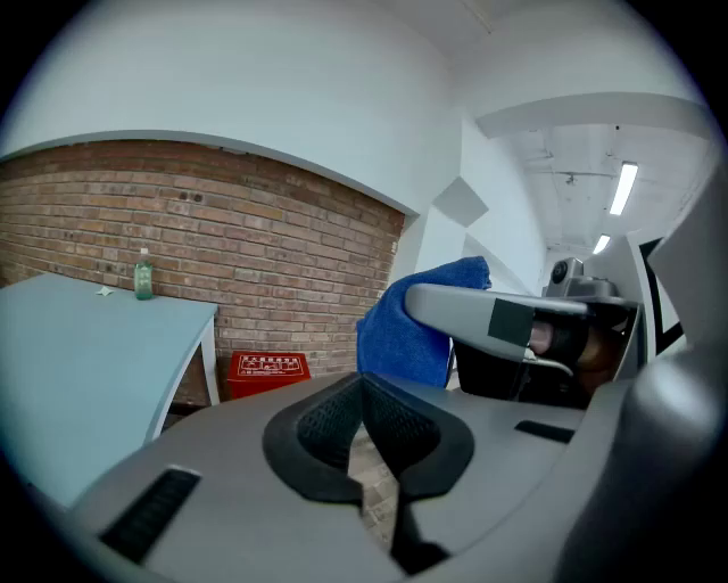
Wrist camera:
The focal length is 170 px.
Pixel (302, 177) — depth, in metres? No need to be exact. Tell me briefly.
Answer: Measured from the camera, pixel (302, 177) is 0.70 metres away.
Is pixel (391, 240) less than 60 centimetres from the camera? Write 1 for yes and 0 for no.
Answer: 0
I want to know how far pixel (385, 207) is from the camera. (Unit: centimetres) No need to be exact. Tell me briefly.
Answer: Pixel (385, 207) appears at a camera distance of 96 centimetres.
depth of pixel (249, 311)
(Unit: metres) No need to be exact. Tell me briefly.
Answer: Pixel (249, 311) sits 0.73 metres from the camera.
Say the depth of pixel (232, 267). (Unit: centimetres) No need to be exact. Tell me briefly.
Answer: Pixel (232, 267) lies at roughly 65 centimetres from the camera.
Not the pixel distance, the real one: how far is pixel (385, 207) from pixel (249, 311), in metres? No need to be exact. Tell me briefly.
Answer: The straight-line distance between pixel (385, 207) and pixel (249, 311) is 0.92 metres.
